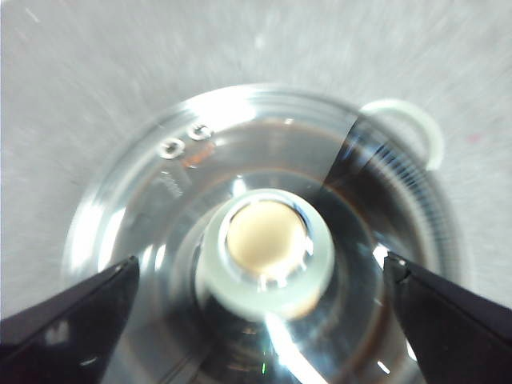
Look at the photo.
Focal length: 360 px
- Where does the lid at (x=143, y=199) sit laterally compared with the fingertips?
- left 3.3 inches
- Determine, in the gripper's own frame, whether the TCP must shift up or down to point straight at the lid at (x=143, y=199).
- down
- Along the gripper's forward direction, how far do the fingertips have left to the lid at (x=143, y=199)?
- around 4.8 inches
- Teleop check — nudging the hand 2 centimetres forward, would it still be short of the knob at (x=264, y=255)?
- yes
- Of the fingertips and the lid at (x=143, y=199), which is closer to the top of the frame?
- the lid at (x=143, y=199)
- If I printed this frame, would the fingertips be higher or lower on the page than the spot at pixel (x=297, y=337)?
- higher
